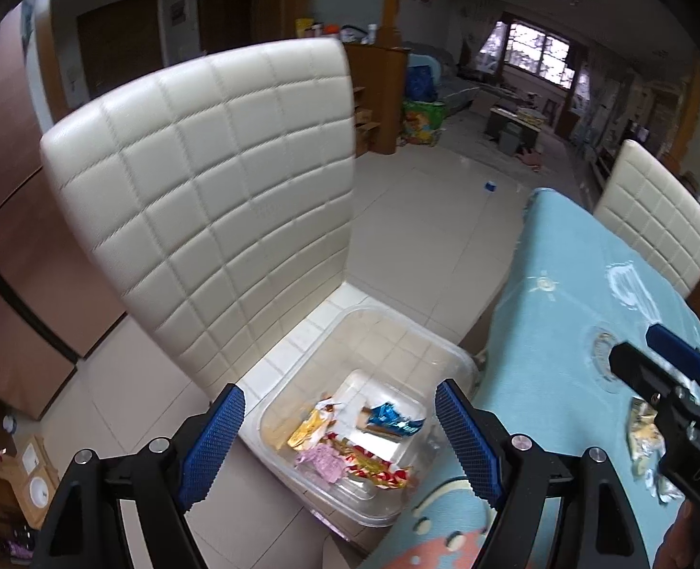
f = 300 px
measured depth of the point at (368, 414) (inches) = 18.0
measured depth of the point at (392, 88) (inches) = 66.8
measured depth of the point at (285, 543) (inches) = 23.6
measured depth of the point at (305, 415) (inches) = 17.1
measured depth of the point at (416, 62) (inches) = 77.2
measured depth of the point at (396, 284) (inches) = 50.0
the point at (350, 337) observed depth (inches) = 18.1
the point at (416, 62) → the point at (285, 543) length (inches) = 122.2
